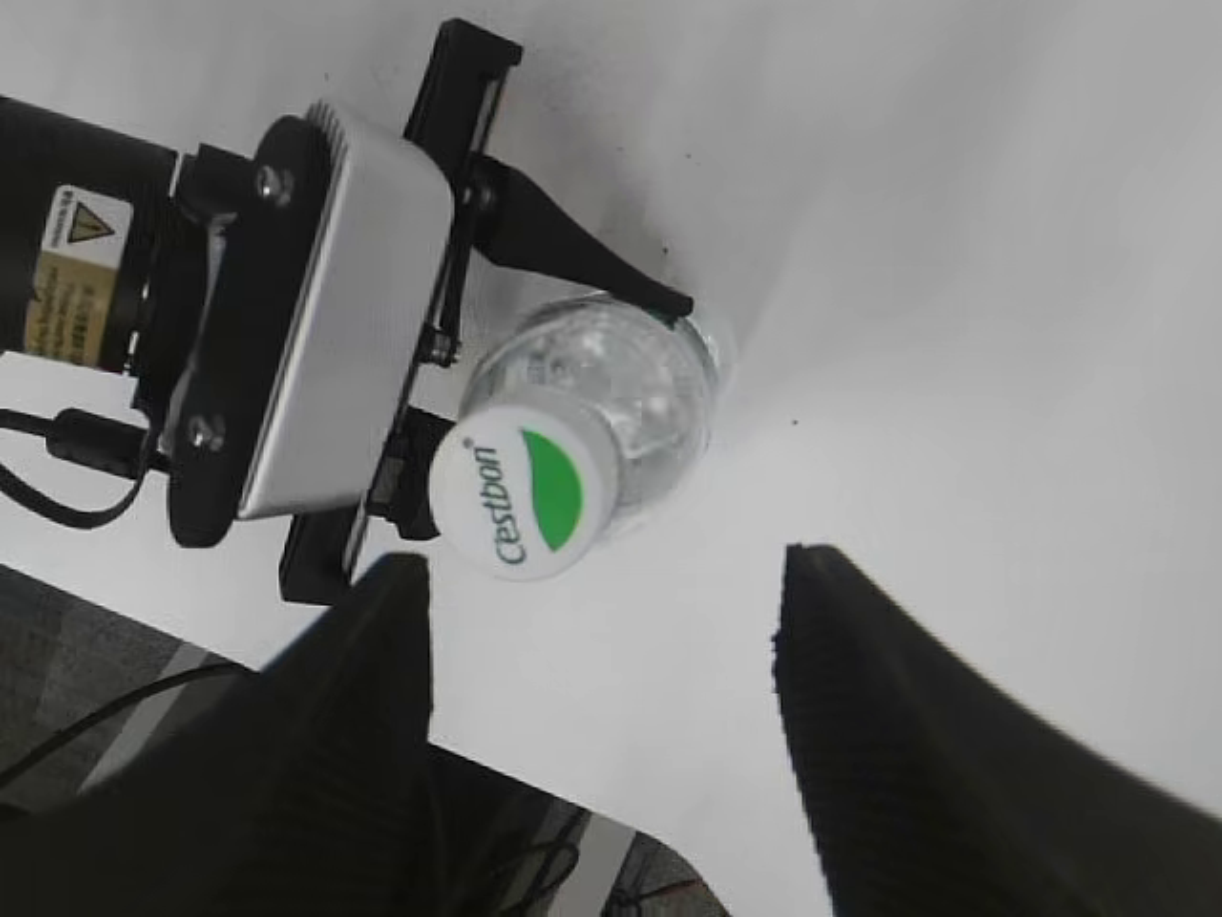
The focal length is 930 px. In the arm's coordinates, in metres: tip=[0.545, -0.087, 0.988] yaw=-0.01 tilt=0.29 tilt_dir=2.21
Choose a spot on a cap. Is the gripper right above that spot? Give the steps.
Cap: at (524, 491)
Spot straight below the gripper: (682, 434)
Gap right in the picture ≈ -0.020 m
Gap up in the picture ≈ 0.007 m, after correcting for the viewing angle (in raw pixels, the point is below the landing spot)
Picture right, in the arm's axes = (cos(yaw), sin(yaw)) = (cos(-0.01), sin(-0.01)) = (1.000, -0.010)
Picture up, in the arm's axes = (-sin(yaw), cos(yaw)) = (0.010, 1.000)
Move = gap right · picture right + gap up · picture up = -0.020 · (1.000, -0.010) + 0.007 · (0.010, 1.000) = (-0.020, 0.007) m
Goal = tip + move = (0.545, -0.087) + (-0.020, 0.007) = (0.525, -0.080) m
Distance to move = √((-0.020)² + 0.007²) = 0.021 m
Lined up (within 0.02 m)? 0.021 ≥ 0.02, so no
